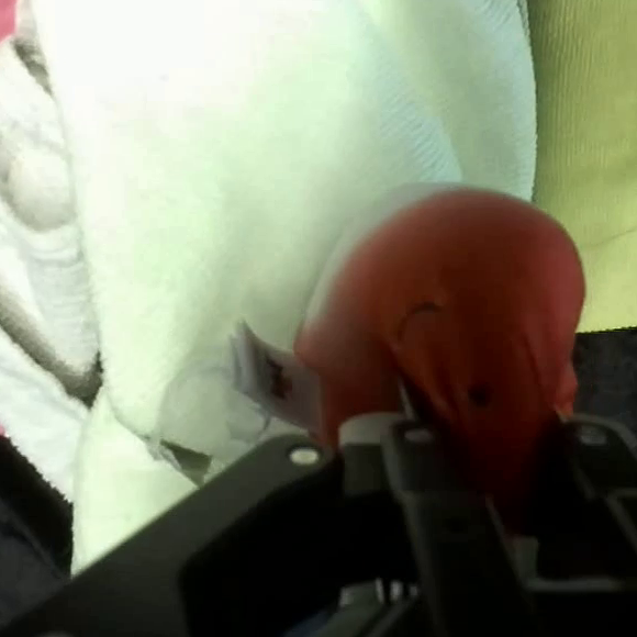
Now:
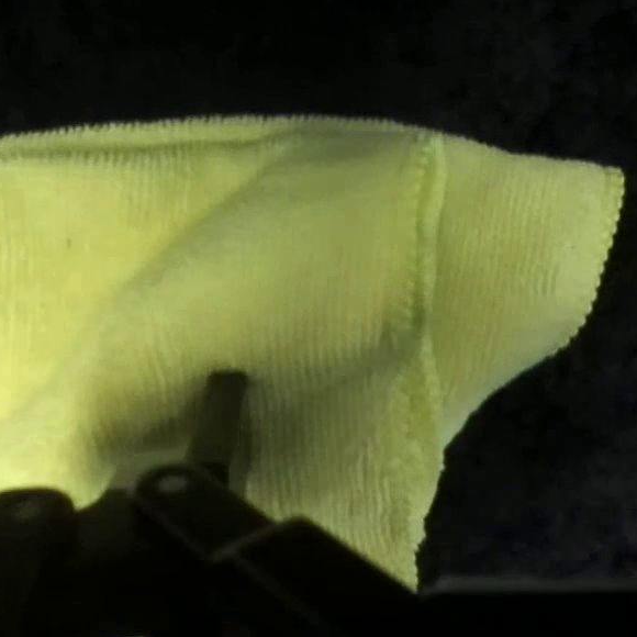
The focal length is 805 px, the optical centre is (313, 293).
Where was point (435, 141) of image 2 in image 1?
out of view
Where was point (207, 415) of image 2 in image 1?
on the gripper
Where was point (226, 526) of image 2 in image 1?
on the gripper
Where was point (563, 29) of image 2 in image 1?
out of view
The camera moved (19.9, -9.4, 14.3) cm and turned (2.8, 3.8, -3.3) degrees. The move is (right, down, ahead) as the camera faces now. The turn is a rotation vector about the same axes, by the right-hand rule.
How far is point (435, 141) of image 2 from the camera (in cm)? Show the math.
In image 1: out of view, so can't triangulate
Depth by eye: about 16.0 cm
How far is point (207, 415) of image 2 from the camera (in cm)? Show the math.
In image 1: it moves with the camera, so can't triangulate
Depth by eye: about 13.8 cm
